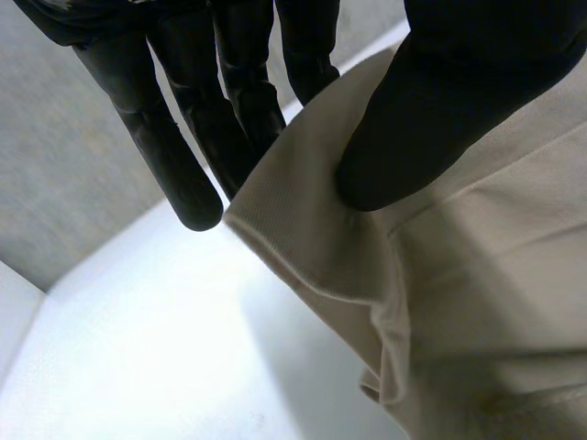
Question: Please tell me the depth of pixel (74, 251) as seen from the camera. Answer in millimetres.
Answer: ~672 mm

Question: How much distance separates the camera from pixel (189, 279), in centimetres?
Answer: ~38 cm

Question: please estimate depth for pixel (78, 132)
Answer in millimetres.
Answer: ~612 mm

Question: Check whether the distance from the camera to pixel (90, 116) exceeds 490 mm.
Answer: Yep

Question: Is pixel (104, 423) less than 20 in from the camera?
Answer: Yep

